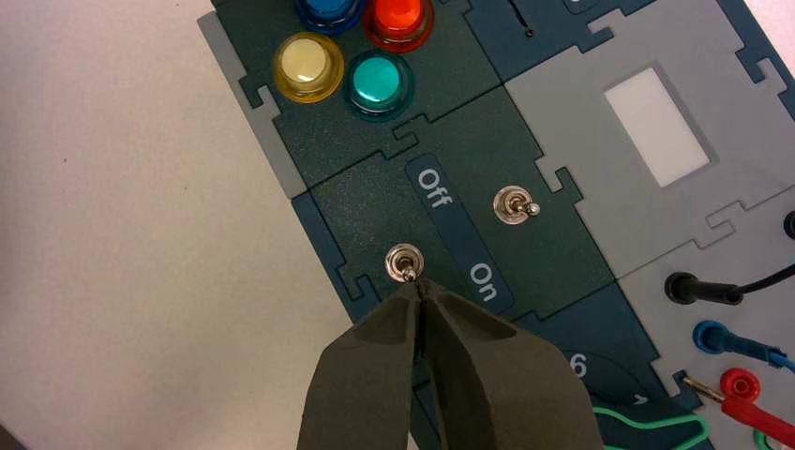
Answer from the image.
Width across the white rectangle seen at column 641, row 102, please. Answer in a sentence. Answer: A grasp on the white rectangle seen at column 641, row 102 requires a jaw opening of about 2.4 centimetres.
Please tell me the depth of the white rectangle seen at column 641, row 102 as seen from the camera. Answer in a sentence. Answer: In camera coordinates, the white rectangle seen at column 641, row 102 has a depth of 17.3 centimetres.
